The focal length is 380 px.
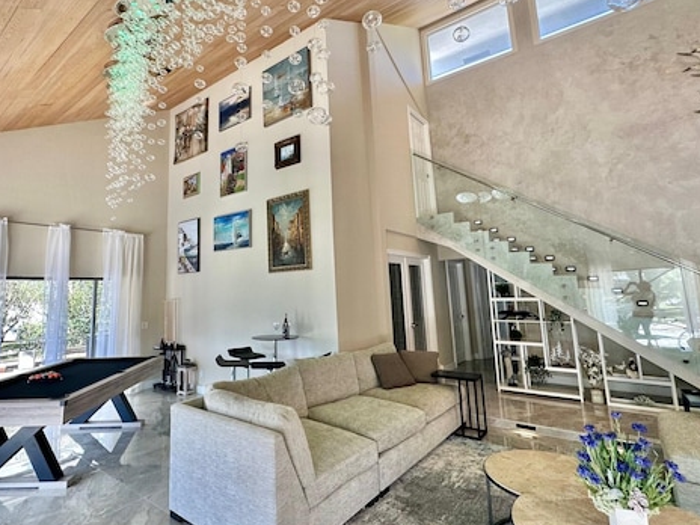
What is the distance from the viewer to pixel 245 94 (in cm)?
602

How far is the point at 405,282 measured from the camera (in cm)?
641

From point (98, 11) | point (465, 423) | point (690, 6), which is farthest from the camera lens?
point (690, 6)

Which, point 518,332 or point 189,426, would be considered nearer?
point 189,426

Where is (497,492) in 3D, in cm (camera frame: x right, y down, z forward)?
(112, 180, 339)

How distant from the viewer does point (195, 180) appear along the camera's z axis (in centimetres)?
682

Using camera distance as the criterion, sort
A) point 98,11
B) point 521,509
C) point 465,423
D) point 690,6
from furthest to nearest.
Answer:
1. point 690,6
2. point 465,423
3. point 98,11
4. point 521,509

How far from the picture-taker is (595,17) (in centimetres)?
657

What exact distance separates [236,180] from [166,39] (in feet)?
8.31

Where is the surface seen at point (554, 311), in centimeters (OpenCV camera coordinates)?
(316, 73, 669)

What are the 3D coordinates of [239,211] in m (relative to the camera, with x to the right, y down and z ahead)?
(-1.86, -0.85, 6.05)

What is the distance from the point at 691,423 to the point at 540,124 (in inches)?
197

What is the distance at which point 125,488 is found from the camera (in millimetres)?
3215

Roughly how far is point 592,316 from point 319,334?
3.44 meters

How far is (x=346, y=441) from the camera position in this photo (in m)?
3.09

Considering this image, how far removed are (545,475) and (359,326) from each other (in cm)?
273

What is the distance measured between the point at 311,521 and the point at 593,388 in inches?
208

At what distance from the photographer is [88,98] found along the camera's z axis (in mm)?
5016

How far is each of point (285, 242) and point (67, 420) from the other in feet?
10.7

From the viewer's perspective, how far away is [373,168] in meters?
5.59

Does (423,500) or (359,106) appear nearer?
(423,500)

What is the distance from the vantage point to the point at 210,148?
658 centimetres
